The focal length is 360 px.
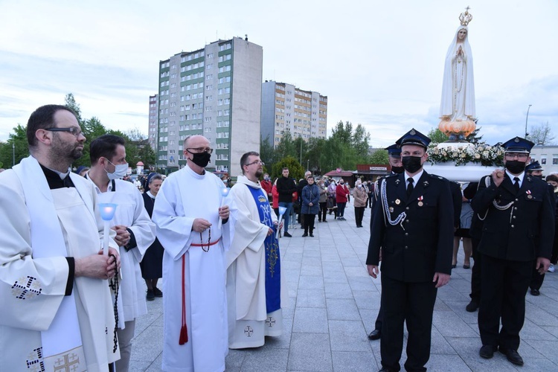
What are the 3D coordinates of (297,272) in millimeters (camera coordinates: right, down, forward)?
(385, 1829, 7695)

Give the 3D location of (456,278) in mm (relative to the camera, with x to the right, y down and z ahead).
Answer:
(3526, 1841, 7246)

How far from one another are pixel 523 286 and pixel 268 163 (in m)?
73.6

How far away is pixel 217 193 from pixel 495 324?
336 centimetres

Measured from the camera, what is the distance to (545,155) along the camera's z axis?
48000 mm

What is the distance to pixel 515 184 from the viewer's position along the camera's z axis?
4133 mm

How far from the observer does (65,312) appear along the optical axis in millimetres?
1929

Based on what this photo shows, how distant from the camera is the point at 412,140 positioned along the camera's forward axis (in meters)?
3.43

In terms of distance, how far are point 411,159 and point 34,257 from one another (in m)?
3.01

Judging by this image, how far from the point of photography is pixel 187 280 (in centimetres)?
351

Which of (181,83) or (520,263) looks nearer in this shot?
(520,263)

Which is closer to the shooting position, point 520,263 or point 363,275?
point 520,263

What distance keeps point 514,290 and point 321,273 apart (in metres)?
4.10

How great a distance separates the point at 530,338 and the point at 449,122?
518 centimetres

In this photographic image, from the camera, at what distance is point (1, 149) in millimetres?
58688

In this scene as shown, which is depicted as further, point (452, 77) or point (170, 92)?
point (170, 92)

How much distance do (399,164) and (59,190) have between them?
3561mm

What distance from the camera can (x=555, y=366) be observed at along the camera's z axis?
3760 millimetres

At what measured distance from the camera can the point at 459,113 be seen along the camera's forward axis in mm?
8359

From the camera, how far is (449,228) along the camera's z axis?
327 centimetres

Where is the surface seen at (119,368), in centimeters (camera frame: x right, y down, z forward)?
(-134, 154, 307)

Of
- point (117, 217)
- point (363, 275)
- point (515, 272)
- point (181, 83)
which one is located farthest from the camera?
point (181, 83)

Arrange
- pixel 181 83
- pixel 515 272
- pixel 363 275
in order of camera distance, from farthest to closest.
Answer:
pixel 181 83 → pixel 363 275 → pixel 515 272
